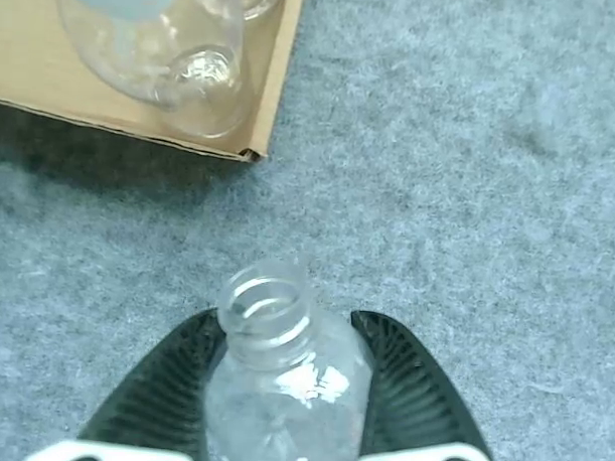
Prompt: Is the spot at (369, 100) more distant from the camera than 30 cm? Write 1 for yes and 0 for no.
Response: 0

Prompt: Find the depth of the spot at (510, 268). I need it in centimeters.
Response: 20.4

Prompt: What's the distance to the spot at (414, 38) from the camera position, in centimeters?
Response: 19.3

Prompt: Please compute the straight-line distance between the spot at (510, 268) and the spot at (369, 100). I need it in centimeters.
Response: 9.8

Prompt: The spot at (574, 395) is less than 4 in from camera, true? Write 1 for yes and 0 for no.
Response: 0

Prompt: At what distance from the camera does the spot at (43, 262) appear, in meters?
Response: 0.188

